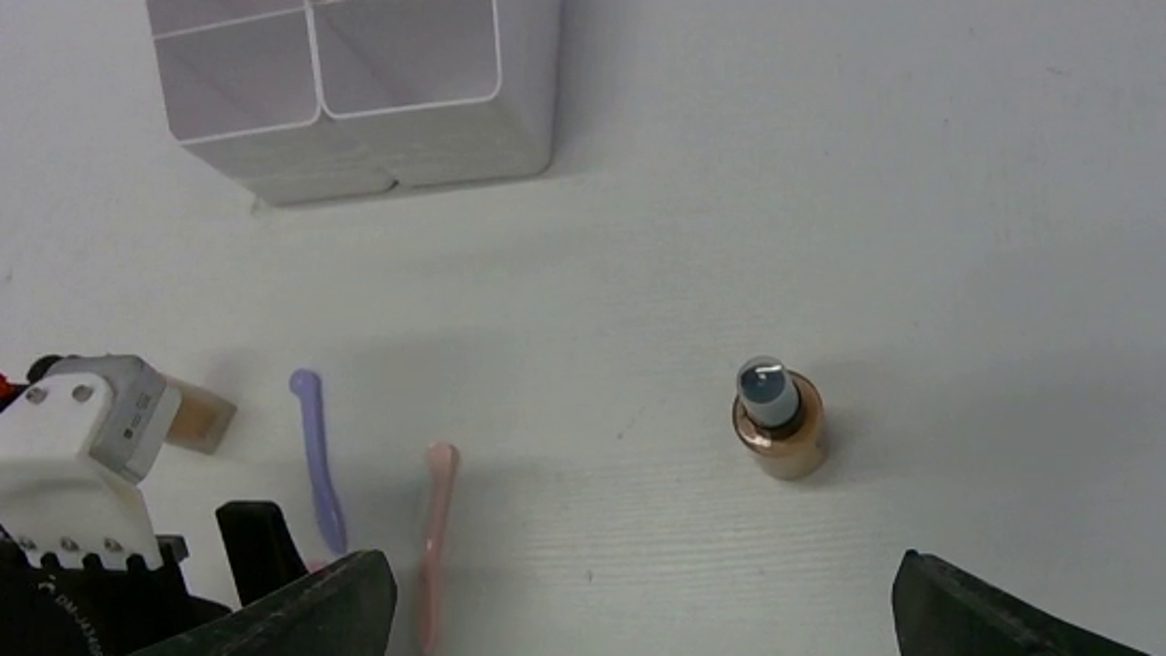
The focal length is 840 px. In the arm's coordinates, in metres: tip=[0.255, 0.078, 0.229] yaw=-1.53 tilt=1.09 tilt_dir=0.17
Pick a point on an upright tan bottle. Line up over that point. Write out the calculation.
Upright tan bottle: at (778, 422)
Going straight down, the gripper lands at: (783, 609)
Error right in the picture ≈ 0.008 m
Error up in the picture ≈ 0.068 m
Picture right, in the arm's axes = (cos(yaw), sin(yaw)) = (cos(-1.53), sin(-1.53)) = (0.041, -0.999)
Picture up, in the arm's axes = (-sin(yaw), cos(yaw)) = (0.999, 0.041)
Move = error right × picture right + error up × picture up = 0.008 × (0.041, -0.999) + 0.068 × (0.999, 0.041) = (0.068, -0.005) m
New position = tip + move = (0.255, 0.078) + (0.068, -0.005) = (0.323, 0.073) m
Distance to move = √(0.068² + (-0.005)²) = 0.068 m
Lined up to begin with (within 0.02 m)? 0.068 ≥ 0.02, so no
